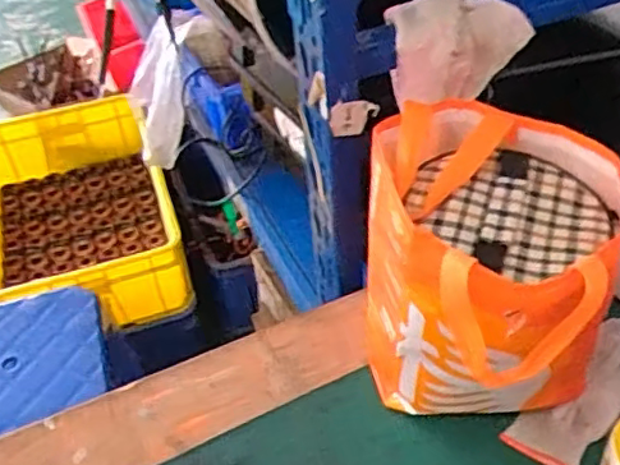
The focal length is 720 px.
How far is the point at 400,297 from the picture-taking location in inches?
25.38

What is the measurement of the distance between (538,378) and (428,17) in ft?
1.229

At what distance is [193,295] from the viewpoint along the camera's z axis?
1.503 meters

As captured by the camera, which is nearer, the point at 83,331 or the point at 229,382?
the point at 229,382

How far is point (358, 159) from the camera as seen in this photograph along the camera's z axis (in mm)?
765

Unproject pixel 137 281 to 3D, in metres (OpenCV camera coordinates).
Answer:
(-0.335, 0.095, 1.399)

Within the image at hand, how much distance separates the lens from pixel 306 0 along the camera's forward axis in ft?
2.214

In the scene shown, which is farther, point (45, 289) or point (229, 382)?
point (45, 289)

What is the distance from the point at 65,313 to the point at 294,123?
50.1cm

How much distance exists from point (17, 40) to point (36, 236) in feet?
3.929

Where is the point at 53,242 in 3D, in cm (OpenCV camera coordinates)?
(-57.6, 2.1, 162.3)

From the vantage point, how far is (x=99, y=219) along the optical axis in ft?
5.475

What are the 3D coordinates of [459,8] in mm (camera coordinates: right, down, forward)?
(154, -231, 736)

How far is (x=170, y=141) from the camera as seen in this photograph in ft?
4.532

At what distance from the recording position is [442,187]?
25.43 inches

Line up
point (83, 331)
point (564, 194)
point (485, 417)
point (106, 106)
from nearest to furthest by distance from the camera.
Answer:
point (564, 194)
point (485, 417)
point (83, 331)
point (106, 106)

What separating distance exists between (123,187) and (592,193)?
1.299 meters

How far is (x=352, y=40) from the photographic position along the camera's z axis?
27.75 inches

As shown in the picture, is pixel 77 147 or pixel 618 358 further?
pixel 77 147

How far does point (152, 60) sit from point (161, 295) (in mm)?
472

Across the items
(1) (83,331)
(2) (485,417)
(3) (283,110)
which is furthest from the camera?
(1) (83,331)

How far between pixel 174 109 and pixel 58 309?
437 mm

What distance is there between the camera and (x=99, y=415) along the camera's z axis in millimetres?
742
